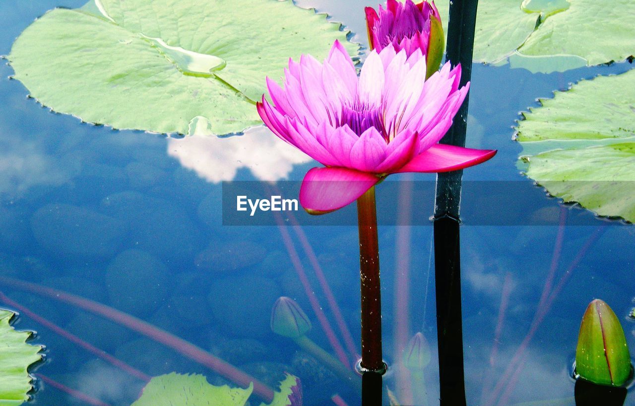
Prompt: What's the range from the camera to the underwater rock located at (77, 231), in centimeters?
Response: 80.2 centimeters

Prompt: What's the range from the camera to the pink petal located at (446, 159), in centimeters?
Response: 56.8 centimeters

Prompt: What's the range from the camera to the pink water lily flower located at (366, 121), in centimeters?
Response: 56.7 centimeters

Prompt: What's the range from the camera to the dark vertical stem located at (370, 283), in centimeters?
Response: 60.6 centimeters

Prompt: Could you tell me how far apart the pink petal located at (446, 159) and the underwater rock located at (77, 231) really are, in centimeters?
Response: 39.1 centimeters

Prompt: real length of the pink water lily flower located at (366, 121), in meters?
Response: 0.150 meters

